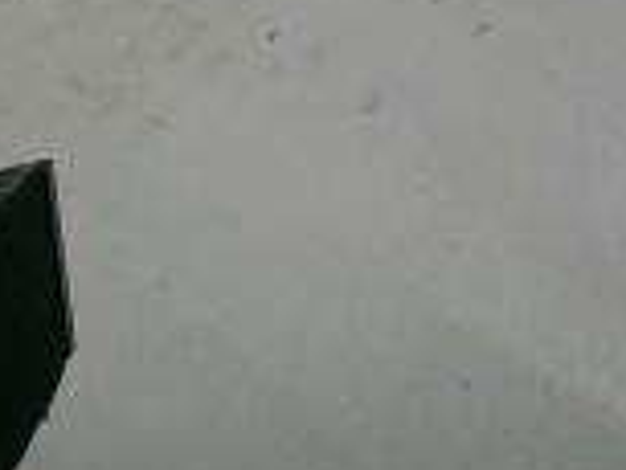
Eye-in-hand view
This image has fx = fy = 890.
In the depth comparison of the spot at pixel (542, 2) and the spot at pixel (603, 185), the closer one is the spot at pixel (603, 185).
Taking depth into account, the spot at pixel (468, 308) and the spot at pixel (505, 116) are 4.4 cm apart.
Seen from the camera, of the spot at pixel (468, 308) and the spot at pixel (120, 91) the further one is the spot at pixel (120, 91).
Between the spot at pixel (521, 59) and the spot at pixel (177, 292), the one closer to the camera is the spot at pixel (177, 292).
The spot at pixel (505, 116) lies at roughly 16.5 cm from the camera.
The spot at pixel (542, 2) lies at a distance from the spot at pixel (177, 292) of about 10.1 cm.
